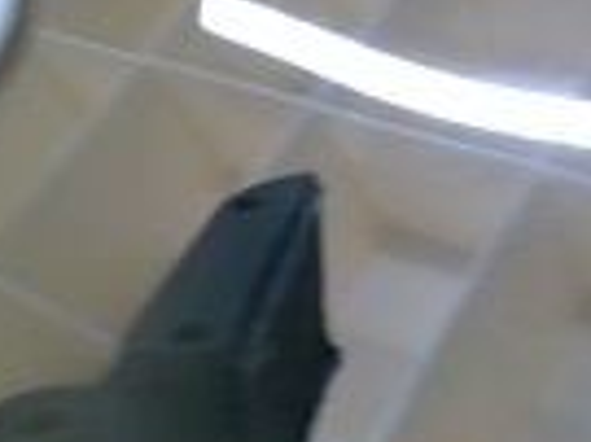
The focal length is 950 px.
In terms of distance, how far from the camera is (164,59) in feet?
0.801

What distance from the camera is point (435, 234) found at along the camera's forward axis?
0.225 meters

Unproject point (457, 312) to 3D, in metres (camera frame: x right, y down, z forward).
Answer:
(0.029, 0.016, 0.167)

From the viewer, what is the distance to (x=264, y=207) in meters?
0.097

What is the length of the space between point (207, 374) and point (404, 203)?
148mm

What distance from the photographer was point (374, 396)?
0.702 feet

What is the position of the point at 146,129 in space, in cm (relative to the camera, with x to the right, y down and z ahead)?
(-3.5, -2.3, 24.6)

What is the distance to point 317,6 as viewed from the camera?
0.893 feet

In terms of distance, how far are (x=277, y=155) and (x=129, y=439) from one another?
0.136 metres

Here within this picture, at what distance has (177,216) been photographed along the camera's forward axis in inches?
10.10

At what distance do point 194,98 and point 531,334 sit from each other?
4.05 inches

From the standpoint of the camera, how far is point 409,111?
235 mm

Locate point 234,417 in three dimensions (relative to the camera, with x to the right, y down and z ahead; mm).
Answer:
(-4, 15, 76)

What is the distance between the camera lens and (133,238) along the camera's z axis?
0.816ft

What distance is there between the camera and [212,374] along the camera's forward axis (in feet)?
0.244
